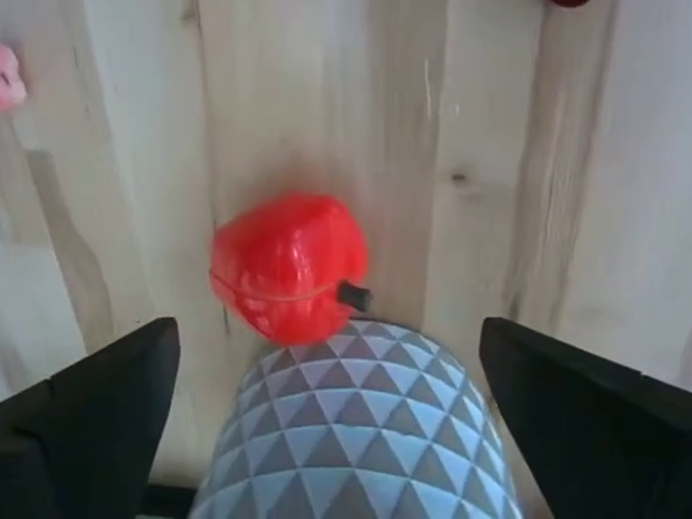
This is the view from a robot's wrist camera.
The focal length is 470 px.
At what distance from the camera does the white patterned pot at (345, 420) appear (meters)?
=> 0.161 meters
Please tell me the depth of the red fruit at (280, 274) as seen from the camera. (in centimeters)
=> 16.0 centimeters
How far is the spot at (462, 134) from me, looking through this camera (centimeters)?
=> 18.3 centimeters
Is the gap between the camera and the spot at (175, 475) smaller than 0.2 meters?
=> no
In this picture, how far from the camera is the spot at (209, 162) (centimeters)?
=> 19.2 centimeters
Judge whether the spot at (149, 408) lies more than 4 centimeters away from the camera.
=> yes
